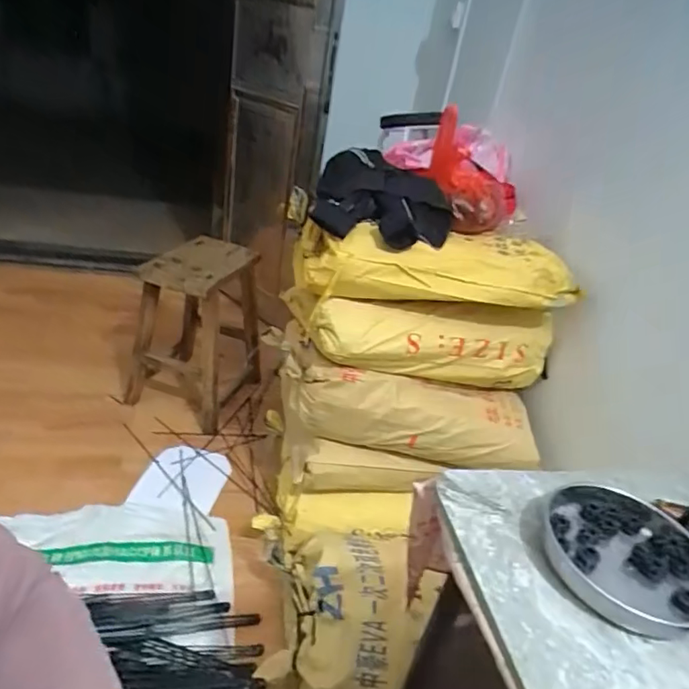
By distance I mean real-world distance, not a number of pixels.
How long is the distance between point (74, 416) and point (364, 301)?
1.18 meters

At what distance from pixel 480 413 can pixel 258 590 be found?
27.55 inches

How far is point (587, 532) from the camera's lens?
46.7cm

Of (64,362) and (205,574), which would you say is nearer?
(205,574)

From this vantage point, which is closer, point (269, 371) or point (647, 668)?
point (647, 668)

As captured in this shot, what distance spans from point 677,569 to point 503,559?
15.7cm

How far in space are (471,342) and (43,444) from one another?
138.0 centimetres

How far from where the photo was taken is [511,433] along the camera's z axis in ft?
4.19

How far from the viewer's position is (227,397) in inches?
79.81

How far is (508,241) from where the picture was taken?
4.124 feet

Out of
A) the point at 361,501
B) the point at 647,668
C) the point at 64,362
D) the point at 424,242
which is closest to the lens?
the point at 647,668

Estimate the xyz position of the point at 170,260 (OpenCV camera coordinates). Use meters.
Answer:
(-0.569, -0.274, 1.682)

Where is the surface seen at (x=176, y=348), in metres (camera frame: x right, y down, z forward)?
(-0.725, 0.019, 2.221)

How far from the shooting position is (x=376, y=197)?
1.19 meters

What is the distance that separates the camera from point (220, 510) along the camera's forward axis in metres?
1.46

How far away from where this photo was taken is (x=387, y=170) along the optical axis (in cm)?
125.6

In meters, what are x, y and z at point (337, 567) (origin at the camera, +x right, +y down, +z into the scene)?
(-0.014, 0.445, 1.027)

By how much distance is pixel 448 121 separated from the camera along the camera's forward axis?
4.130 feet

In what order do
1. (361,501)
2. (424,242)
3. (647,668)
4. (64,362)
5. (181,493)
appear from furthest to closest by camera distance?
1. (64,362)
2. (181,493)
3. (361,501)
4. (424,242)
5. (647,668)

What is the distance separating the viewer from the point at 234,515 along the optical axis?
143.0 cm

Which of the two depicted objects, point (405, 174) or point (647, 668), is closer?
point (647, 668)

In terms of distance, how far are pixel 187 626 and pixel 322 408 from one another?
0.57 meters

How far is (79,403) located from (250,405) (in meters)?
0.61
